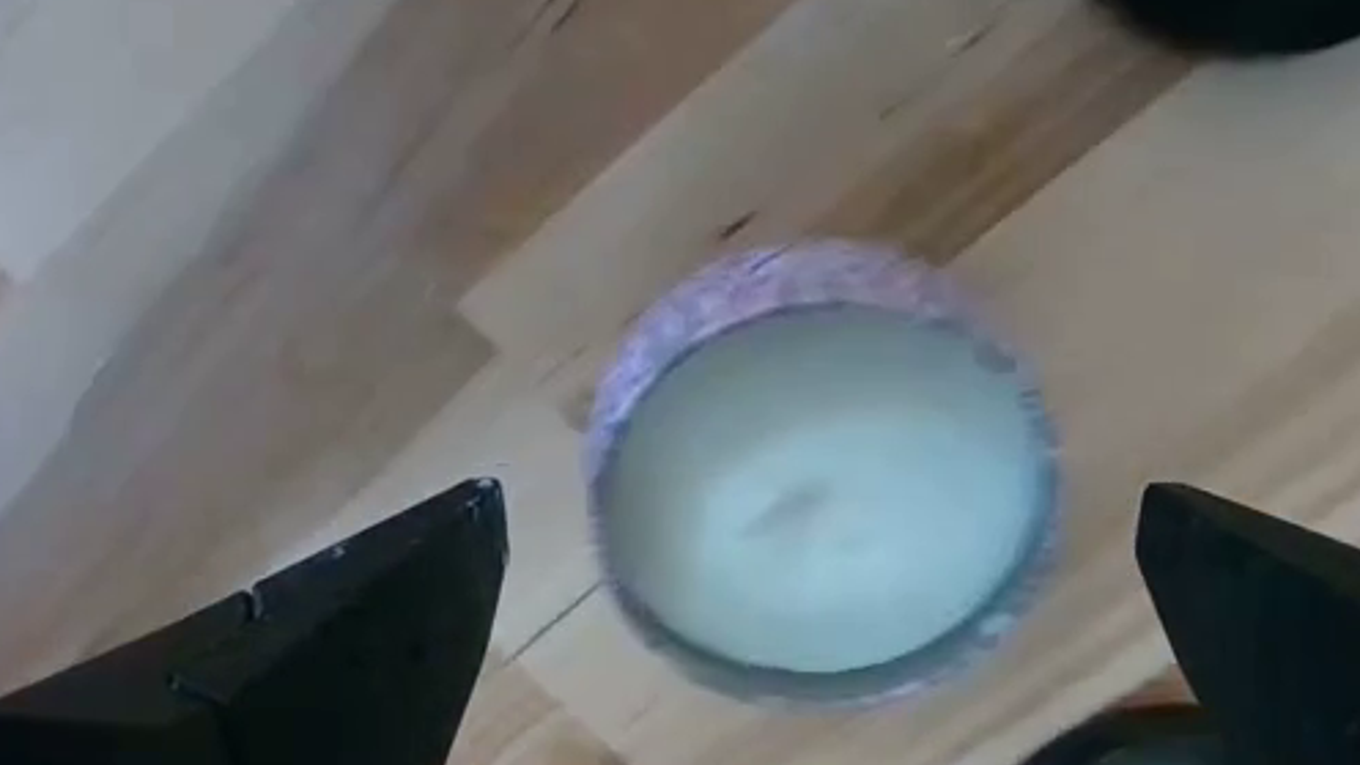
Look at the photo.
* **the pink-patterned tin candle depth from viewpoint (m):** 0.113
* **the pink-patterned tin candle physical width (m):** 0.059
